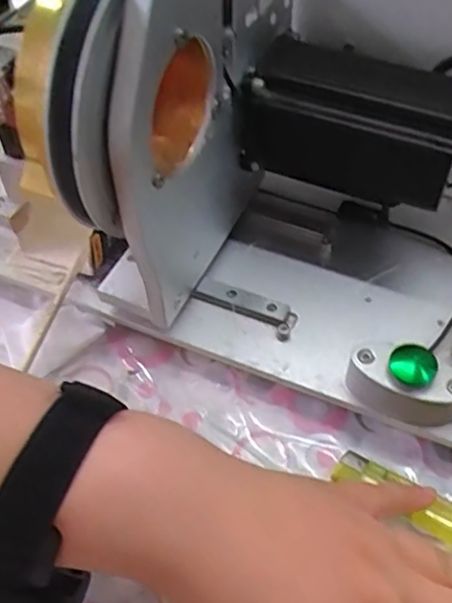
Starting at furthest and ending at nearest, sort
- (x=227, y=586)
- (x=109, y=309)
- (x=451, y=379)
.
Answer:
(x=109, y=309)
(x=451, y=379)
(x=227, y=586)

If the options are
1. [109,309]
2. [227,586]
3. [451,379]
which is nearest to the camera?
[227,586]

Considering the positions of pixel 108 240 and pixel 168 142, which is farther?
pixel 108 240

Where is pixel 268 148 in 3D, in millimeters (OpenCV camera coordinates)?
(25, -91, 387)

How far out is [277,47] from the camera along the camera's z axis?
0.36 metres

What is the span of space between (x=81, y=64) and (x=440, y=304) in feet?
0.80

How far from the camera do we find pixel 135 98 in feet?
0.81

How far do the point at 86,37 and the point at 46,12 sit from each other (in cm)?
2.8

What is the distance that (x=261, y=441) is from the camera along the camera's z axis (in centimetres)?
34.8

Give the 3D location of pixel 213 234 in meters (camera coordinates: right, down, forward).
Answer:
(-0.007, -0.039, 0.377)

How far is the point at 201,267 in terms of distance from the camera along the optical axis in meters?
0.38

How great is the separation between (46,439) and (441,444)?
211 millimetres

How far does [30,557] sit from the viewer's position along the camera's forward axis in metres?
0.23

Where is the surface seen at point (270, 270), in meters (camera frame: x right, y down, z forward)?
(0.027, -0.019, 0.395)

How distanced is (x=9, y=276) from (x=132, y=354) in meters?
0.09

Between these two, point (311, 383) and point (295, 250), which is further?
point (295, 250)

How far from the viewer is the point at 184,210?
32.5 centimetres

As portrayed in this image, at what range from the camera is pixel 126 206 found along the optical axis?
0.29 meters

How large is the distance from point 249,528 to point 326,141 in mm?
276

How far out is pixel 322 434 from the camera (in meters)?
0.35

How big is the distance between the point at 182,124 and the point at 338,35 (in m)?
0.13

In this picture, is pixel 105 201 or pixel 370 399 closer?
pixel 105 201

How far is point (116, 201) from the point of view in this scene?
283 mm
